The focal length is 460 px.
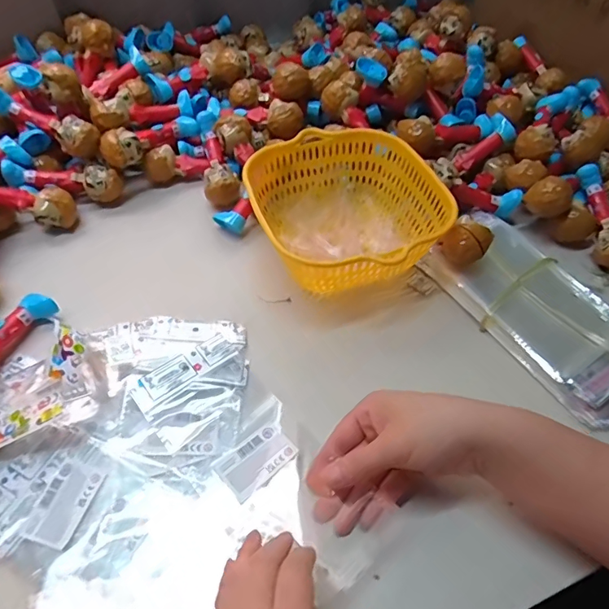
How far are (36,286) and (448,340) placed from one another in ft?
1.523

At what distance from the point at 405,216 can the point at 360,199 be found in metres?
0.066

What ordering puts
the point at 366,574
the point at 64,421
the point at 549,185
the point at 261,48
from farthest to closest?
the point at 261,48
the point at 549,185
the point at 64,421
the point at 366,574

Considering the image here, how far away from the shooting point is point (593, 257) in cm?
52.7

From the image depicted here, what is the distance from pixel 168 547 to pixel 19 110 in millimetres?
507

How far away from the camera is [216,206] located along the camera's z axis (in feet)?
1.840

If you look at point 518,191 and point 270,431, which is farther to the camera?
point 518,191

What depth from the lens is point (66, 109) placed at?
0.561 metres

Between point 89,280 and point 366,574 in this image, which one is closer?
point 366,574

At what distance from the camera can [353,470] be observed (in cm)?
33.4

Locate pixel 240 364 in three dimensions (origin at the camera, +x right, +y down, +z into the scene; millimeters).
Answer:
(-60, 57, 438)

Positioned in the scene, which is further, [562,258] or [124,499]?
[562,258]

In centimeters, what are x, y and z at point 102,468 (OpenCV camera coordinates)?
(-16.3, 13.2, 37.3)

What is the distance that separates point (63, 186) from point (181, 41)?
346 mm

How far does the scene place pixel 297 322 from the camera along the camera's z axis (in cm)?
56.9

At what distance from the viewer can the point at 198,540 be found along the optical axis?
0.341 meters

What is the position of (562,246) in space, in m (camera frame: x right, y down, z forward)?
(0.304, -0.069, 0.546)

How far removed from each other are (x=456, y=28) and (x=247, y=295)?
48.9 cm

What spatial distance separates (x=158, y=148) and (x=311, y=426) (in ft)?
1.309

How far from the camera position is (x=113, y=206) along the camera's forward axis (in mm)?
584

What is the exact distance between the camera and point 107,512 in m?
0.353

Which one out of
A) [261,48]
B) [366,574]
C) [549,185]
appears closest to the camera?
[366,574]

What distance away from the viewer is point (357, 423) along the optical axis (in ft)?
1.169
